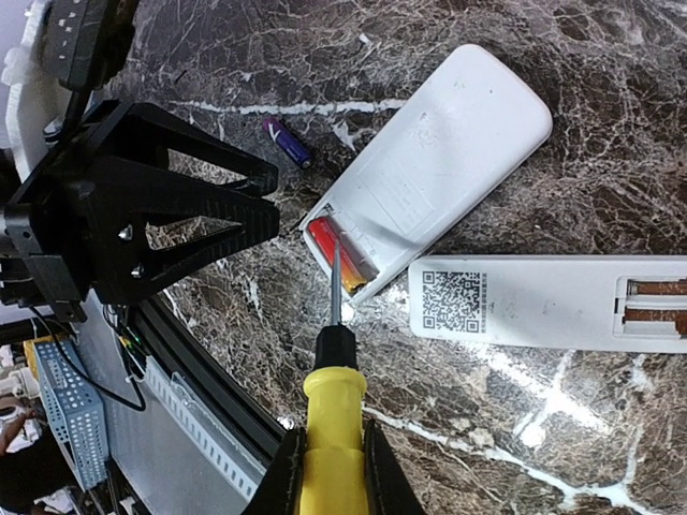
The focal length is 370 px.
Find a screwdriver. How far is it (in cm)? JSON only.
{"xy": [335, 386], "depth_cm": 9.8}
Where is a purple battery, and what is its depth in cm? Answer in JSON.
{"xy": [273, 128], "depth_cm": 20.8}
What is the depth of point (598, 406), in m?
0.13
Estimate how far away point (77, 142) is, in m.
0.12
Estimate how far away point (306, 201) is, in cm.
21.2
